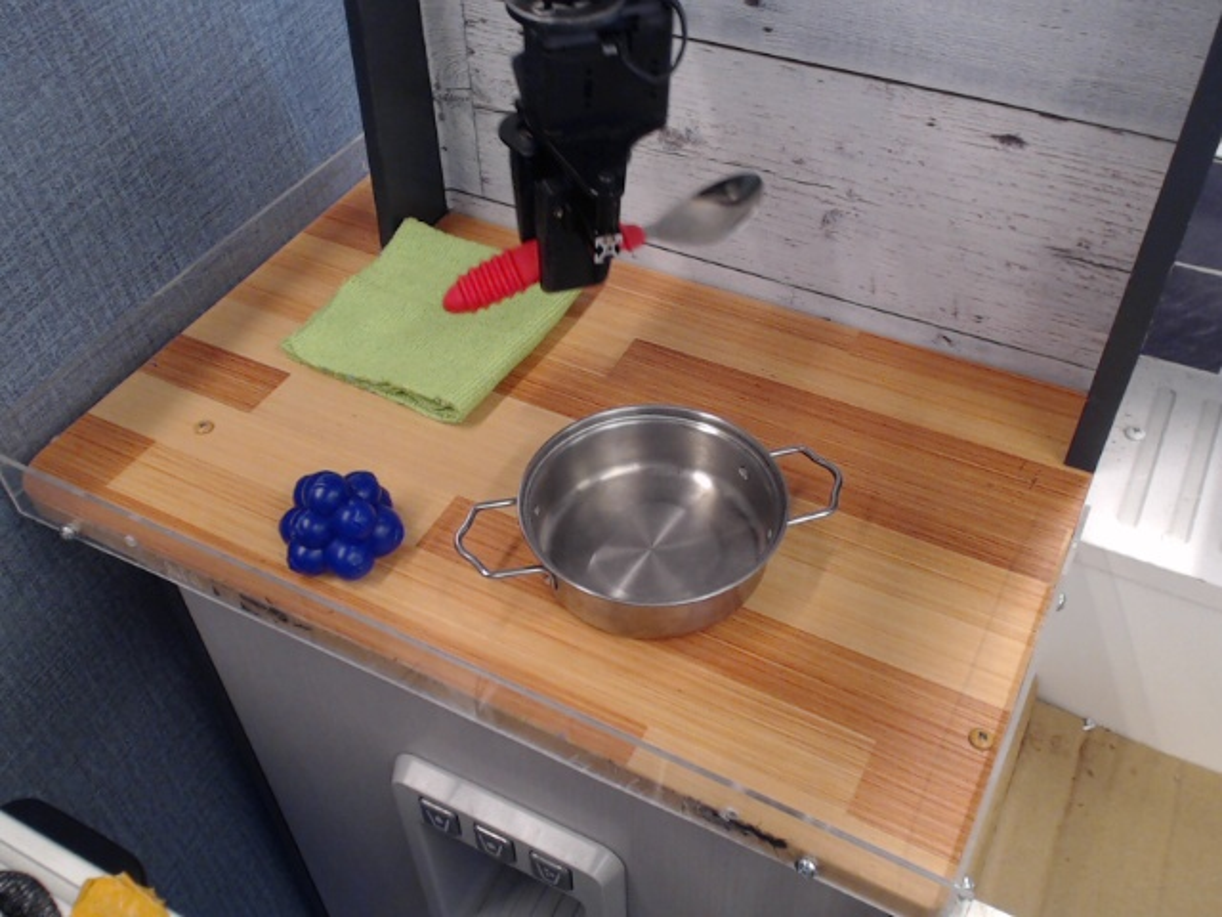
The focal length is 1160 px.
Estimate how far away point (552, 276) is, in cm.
43.7
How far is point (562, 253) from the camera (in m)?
0.438
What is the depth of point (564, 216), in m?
0.415
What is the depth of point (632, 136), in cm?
41.0
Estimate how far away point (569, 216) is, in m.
0.416
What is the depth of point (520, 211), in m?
0.460
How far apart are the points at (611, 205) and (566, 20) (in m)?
0.069
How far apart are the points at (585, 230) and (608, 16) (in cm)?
7.0
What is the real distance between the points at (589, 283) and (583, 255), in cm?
1.4
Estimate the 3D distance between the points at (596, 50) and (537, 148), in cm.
6.0
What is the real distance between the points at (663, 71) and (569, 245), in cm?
7.2
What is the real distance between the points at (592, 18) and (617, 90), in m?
0.032
